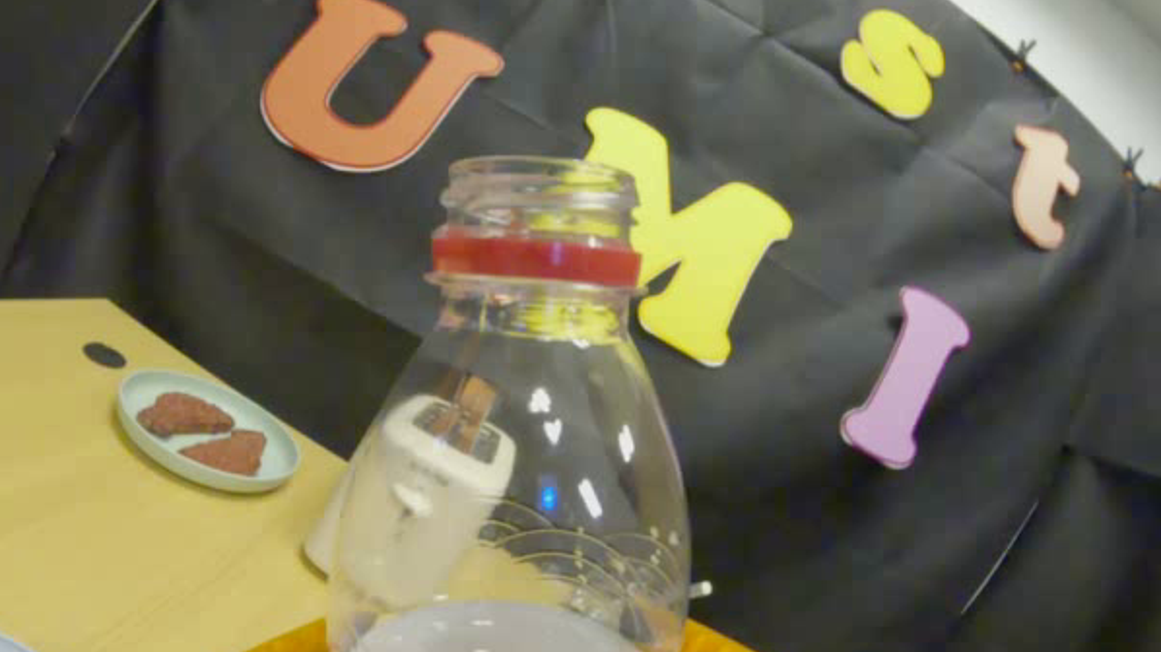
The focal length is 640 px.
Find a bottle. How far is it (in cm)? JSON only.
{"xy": [509, 534], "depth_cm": 8.8}
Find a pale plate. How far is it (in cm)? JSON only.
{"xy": [146, 383], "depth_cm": 64.6}
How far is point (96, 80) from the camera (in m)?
0.80
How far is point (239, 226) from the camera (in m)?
0.85
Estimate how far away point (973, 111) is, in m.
0.82
